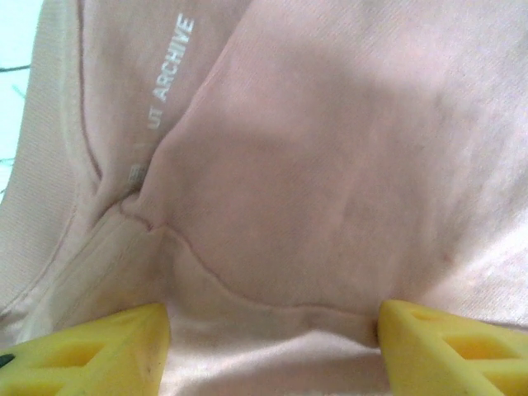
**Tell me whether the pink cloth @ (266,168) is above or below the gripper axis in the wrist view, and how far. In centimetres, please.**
Up by 4.1 cm.

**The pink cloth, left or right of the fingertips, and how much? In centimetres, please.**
Left by 0.2 cm.

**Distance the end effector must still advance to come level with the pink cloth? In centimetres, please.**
1.4 cm.

